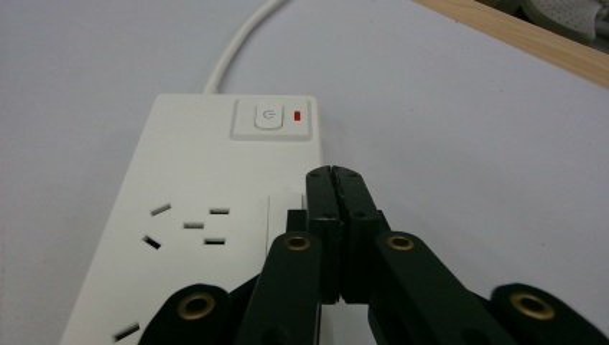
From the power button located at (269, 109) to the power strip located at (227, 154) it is 32 millimeters.
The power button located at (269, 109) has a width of 13 millimeters.
